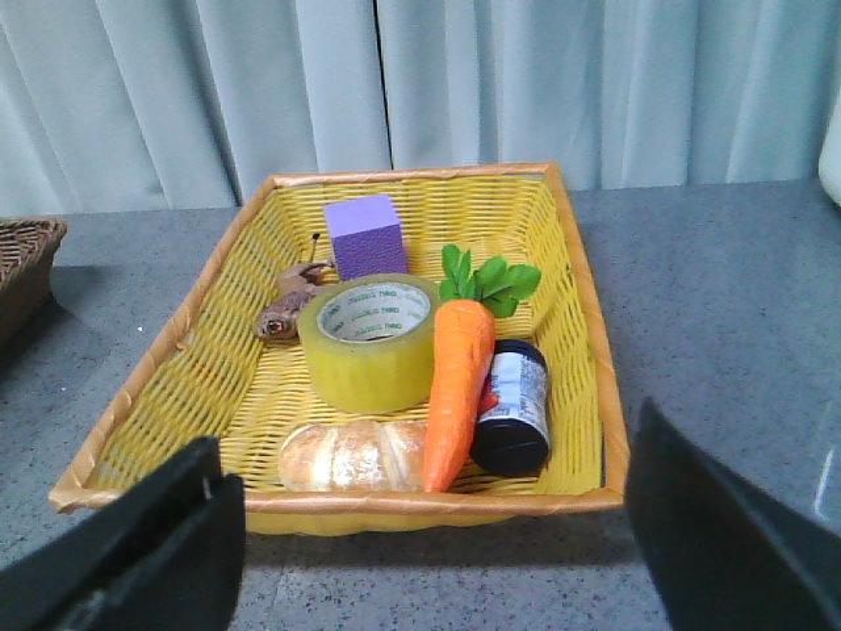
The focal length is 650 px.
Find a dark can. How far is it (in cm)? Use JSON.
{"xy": [513, 430], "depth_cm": 36.5}
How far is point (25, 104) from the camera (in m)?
0.743
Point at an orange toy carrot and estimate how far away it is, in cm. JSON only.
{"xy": [486, 295], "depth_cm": 44.7}
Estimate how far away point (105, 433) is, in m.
0.366
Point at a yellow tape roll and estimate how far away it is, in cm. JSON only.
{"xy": [384, 347], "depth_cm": 42.4}
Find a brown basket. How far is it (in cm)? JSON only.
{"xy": [30, 242], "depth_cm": 61.3}
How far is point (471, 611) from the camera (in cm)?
32.8
